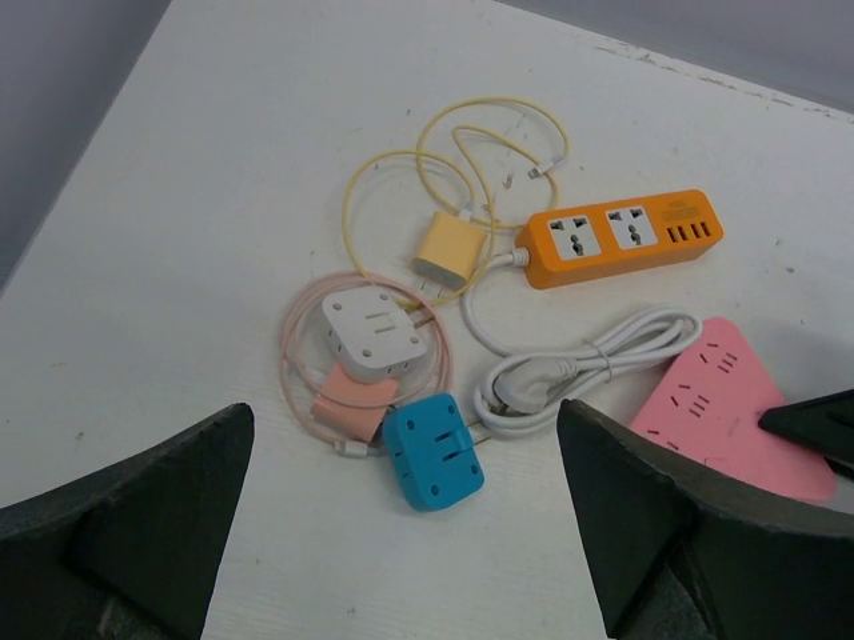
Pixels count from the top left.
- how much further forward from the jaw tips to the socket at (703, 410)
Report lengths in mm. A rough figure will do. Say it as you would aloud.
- ninety-nine millimetres
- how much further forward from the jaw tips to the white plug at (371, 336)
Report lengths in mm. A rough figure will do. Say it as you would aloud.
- one hundred twenty-nine millimetres
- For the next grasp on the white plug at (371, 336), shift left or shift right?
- left
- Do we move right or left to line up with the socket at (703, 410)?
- right
